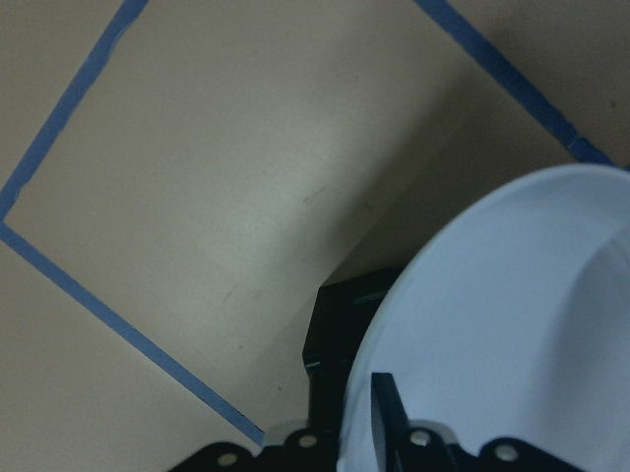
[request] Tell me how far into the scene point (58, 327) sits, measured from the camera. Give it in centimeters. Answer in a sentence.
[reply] From the lens, point (58, 327) is about 27.5 centimeters away.
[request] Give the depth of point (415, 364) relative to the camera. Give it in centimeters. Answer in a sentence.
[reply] The camera sees point (415, 364) at a depth of 19.9 centimeters.
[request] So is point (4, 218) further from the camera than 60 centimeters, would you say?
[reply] No.
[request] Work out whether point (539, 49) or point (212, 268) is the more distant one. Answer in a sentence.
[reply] Measured from the camera, the farther of point (539, 49) and point (212, 268) is point (212, 268).
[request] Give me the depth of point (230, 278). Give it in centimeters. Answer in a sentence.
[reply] The photo places point (230, 278) at a depth of 25.9 centimeters.
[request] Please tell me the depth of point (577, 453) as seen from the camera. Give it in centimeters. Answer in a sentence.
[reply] As far as I can tell, point (577, 453) is 21.5 centimeters from the camera.
